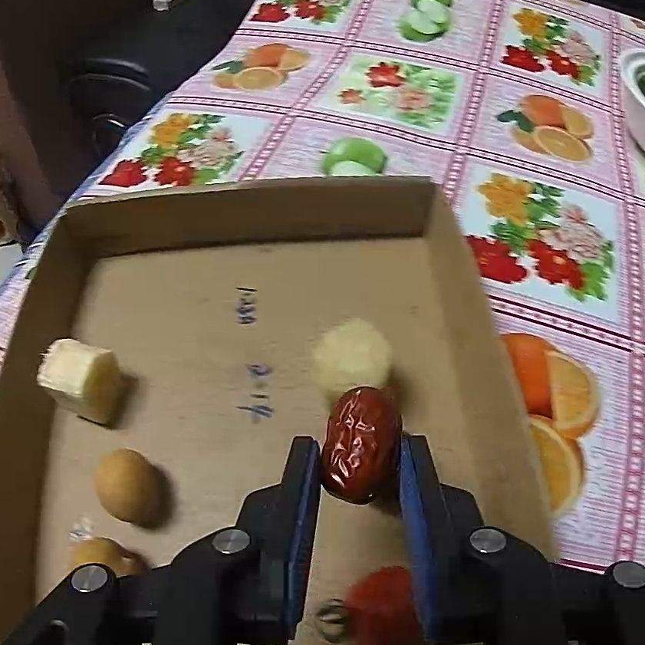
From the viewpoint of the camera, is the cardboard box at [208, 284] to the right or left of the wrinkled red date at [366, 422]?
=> left
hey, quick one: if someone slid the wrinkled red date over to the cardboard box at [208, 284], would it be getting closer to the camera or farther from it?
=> farther
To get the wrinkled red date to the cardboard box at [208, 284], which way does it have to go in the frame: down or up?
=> up
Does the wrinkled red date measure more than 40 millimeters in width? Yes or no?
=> no
